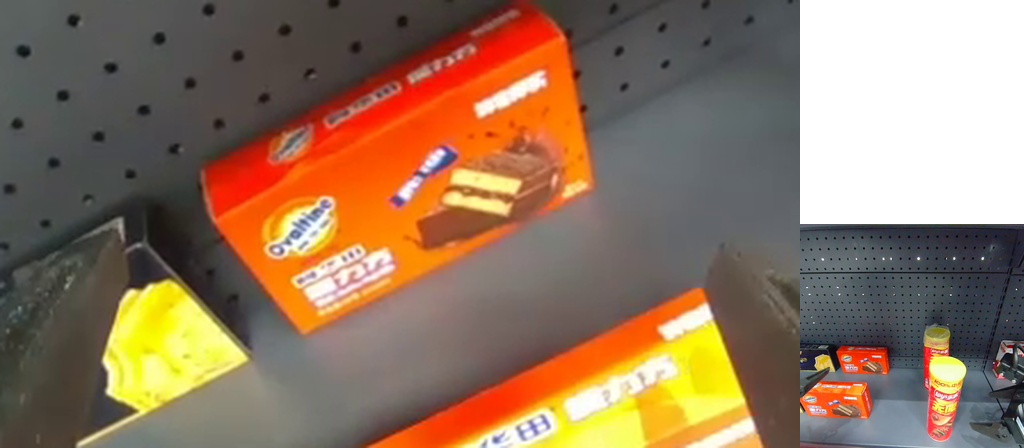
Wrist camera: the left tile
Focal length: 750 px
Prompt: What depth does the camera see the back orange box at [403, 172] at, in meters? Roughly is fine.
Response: It's 0.35 m away.

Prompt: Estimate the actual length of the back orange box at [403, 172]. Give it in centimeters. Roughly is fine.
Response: Estimated 18 cm.

